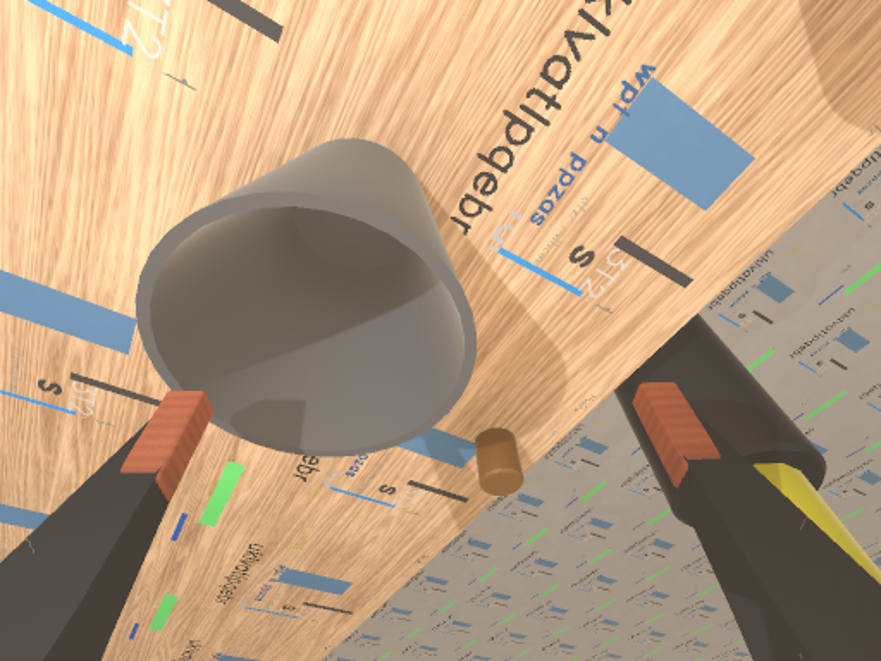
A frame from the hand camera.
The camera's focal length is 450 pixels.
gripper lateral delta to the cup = 42mm to the left.
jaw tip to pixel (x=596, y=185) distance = 121mm.
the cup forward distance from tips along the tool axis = 65mm.
